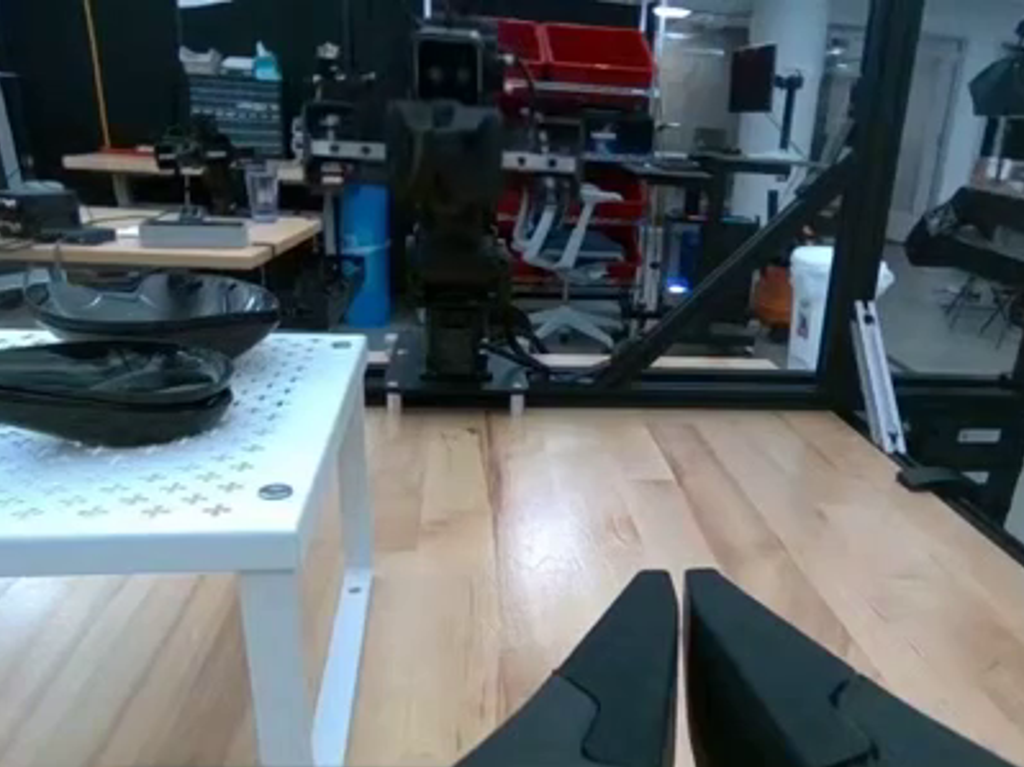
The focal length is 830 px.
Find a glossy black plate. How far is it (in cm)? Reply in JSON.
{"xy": [209, 311], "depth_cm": 33.8}
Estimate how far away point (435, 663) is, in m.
0.397
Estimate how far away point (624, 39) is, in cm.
349.0
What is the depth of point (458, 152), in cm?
50.1
